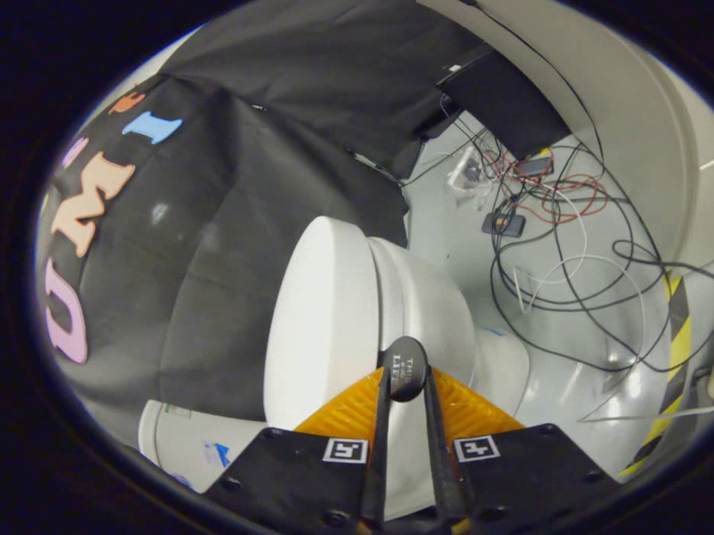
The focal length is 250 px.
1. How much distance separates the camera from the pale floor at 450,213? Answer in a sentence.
The z-distance from the camera to the pale floor at 450,213 is 73.1 cm.
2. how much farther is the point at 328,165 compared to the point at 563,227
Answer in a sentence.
The camera's distance to the point at 328,165 is greater than its distance to the point at 563,227 by 55.0 cm.
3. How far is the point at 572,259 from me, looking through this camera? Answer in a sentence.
From the viewpoint of this photo, the point at 572,259 is 33.1 cm away.
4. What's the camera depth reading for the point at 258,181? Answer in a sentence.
Measured from the camera, the point at 258,181 is 78.0 cm away.
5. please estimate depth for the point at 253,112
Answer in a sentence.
The estimated depth of the point at 253,112 from the camera is 81.1 cm.
